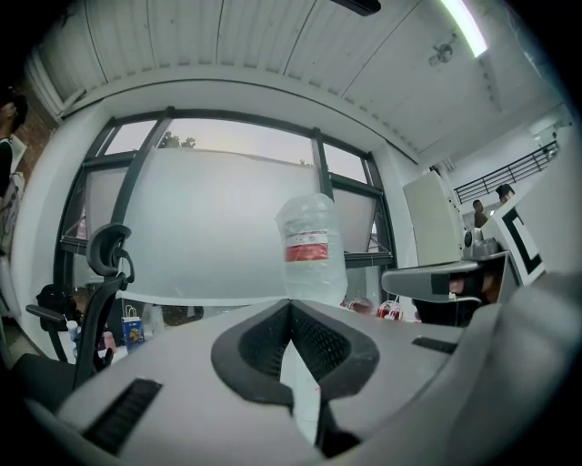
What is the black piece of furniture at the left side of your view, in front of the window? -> It's an office chair with a headrest.
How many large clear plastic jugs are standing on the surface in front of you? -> Just one.
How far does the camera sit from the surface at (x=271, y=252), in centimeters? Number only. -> 103.2
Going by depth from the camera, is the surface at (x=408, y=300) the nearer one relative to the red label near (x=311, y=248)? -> No.
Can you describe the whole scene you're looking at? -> I'm in a bright indoor room, seen through a wide fisheye lens, with my dark gripper fingers pointing at a pale surface. A big clear plastic bottle stands ahead, with a white panel and dark-framed windows behind it. There is office furniture on the left, and some people are partly visible towards the edges.
